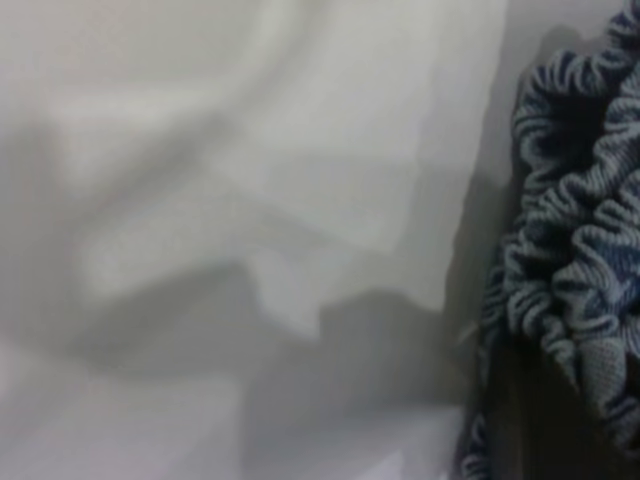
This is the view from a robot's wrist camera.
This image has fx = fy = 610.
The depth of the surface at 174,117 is 8.0 centimeters.
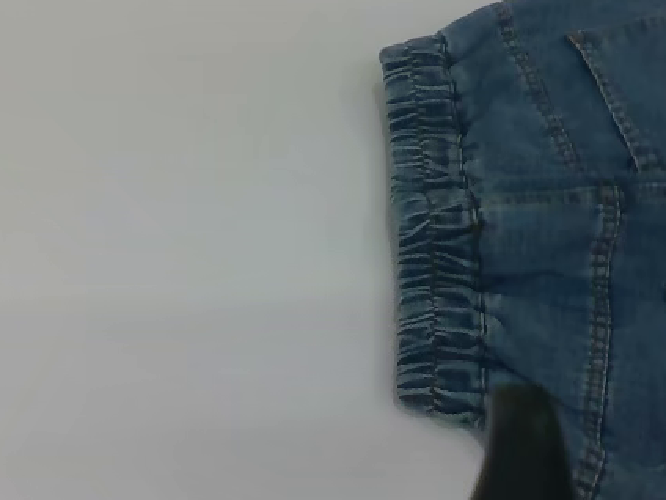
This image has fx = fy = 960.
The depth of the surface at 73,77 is 59.3 centimeters.
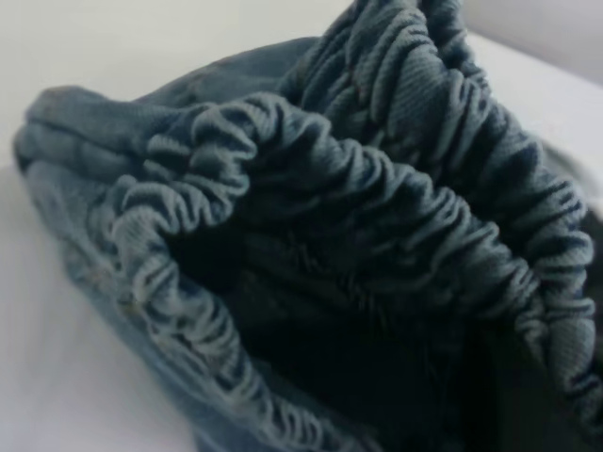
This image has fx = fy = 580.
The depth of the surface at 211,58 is 40.4 centimeters.
